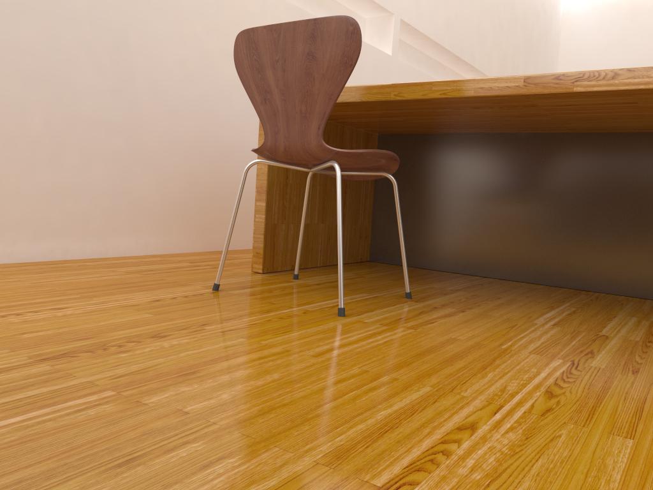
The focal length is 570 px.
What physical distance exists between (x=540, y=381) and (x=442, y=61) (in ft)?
14.1

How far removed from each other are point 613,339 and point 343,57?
88cm

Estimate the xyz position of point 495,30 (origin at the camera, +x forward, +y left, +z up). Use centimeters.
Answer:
(522, -156, 198)

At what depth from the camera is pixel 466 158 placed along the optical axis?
2241 mm

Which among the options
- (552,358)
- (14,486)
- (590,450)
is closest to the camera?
(14,486)

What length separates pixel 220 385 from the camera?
0.80 meters

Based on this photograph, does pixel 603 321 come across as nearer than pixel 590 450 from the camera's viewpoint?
No

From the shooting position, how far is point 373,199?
2.48 metres

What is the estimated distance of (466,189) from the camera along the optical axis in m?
2.24

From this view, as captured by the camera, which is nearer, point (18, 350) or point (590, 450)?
point (590, 450)

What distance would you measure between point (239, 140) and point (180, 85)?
0.40 m

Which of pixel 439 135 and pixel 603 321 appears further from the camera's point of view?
pixel 439 135

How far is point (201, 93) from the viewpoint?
2.36m

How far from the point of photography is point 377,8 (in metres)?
3.55

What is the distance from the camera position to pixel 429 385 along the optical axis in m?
0.86

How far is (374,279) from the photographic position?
6.45ft

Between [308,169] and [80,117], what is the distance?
3.03ft

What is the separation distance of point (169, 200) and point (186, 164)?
0.17m

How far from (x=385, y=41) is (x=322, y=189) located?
194 cm

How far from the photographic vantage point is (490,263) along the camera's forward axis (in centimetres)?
220

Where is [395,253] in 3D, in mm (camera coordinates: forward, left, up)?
(2431, -297, -37)

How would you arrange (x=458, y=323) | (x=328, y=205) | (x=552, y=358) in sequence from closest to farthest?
(x=552, y=358) < (x=458, y=323) < (x=328, y=205)

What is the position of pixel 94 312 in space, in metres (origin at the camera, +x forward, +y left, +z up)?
(1.19, 0.49, -0.14)
